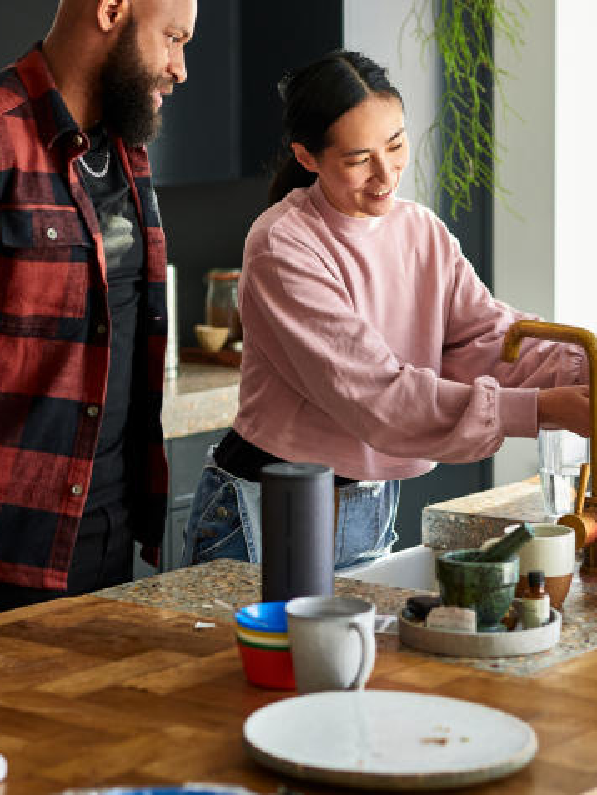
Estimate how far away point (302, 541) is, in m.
2.109
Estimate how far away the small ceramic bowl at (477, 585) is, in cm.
209.6
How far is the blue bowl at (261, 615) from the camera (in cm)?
197.0
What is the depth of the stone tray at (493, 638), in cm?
207.6
